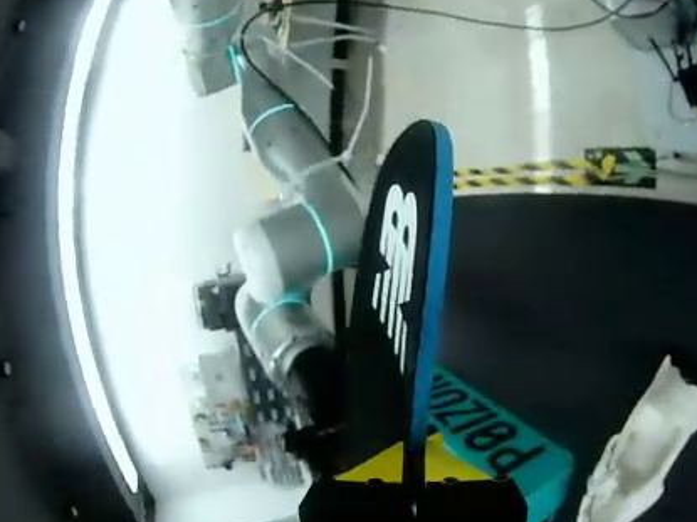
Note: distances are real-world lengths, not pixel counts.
Straight-line distance, point (667, 163) to point (247, 121): 112 cm.
Point (345, 91) sits 311 cm from the camera.
The distance from the camera to point (180, 326) exceeds that to point (388, 83) by 41 cm.
Point (247, 121) has a depth from the camera of 41 cm.
